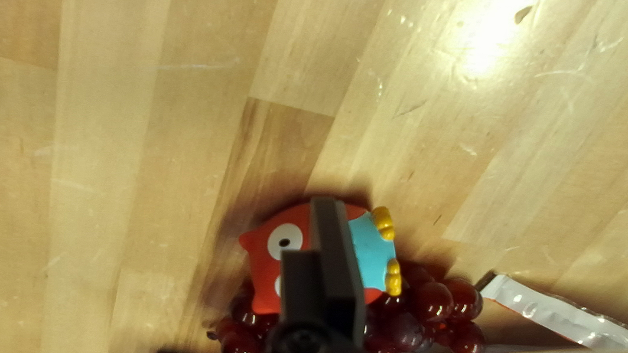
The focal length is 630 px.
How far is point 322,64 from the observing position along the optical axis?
0.235 m

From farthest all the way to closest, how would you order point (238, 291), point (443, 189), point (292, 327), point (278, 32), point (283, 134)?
point (238, 291)
point (443, 189)
point (283, 134)
point (278, 32)
point (292, 327)

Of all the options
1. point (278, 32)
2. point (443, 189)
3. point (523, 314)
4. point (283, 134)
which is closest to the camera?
point (278, 32)

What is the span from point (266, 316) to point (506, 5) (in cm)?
15.9

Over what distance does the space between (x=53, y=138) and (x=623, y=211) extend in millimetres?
249

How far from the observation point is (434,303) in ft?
0.872

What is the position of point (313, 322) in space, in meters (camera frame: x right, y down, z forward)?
(0.000, 0.025, 0.106)

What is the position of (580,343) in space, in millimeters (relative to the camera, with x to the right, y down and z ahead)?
(140, 89, 337)

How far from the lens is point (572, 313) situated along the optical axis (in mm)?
335

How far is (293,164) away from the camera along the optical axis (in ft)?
0.865

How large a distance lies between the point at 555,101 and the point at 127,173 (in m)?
0.173

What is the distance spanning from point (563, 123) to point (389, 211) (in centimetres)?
7.8

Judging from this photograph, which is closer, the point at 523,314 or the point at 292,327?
the point at 292,327

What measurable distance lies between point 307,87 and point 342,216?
0.380 feet

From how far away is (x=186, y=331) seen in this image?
12.96 inches

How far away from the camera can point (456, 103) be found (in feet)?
0.822

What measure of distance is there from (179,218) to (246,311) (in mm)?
55

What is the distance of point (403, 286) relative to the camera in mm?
272

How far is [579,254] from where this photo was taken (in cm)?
31.0

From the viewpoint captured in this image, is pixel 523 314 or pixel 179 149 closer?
pixel 179 149

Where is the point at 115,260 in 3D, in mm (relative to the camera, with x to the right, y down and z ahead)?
(-95, 40, 291)

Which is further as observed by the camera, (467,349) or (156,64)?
(467,349)

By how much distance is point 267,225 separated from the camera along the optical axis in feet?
0.864
